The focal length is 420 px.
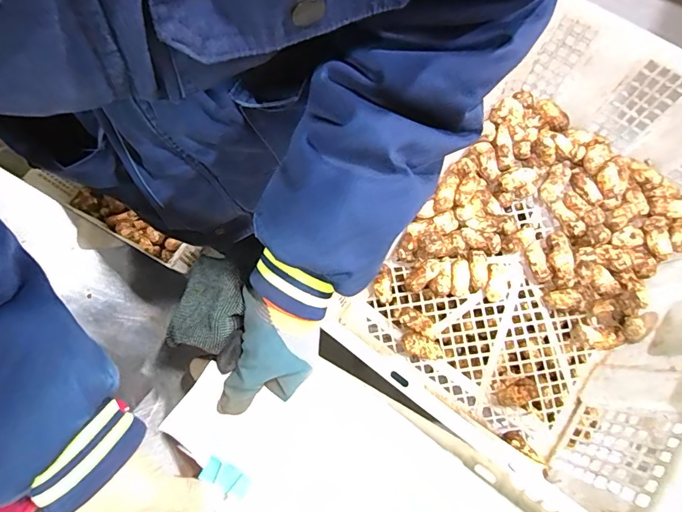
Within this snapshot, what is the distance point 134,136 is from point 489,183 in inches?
17.08

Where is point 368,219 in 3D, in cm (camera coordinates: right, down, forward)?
(1.8, -2.4, 27.5)

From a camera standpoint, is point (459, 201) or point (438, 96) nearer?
point (438, 96)

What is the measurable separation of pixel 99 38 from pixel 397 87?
16.6 centimetres

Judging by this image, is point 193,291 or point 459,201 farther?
point 459,201

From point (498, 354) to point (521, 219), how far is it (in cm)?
18.9

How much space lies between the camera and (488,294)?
1.753 feet

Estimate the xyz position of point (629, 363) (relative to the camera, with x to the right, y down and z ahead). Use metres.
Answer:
(0.334, 0.124, 0.491)

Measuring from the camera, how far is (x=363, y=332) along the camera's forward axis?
1.773ft

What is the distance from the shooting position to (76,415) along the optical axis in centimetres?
24.7

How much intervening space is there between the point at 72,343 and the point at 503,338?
0.459 meters

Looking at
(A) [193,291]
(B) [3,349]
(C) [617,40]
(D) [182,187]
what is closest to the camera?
(B) [3,349]

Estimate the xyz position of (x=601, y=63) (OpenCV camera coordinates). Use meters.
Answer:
(0.326, -0.241, 0.533)

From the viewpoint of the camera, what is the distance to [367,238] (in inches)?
10.87

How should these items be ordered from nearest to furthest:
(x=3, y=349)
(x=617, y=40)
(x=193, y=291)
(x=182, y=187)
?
(x=3, y=349) < (x=193, y=291) < (x=182, y=187) < (x=617, y=40)

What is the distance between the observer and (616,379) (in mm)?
485

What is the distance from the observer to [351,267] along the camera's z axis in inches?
11.03

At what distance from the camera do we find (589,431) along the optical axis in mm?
474

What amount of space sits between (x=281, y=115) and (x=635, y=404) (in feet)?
1.485

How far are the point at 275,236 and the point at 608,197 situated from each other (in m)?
0.491

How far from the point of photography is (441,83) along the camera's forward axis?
0.842 ft

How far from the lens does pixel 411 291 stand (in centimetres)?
54.2

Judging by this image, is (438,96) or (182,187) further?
(182,187)
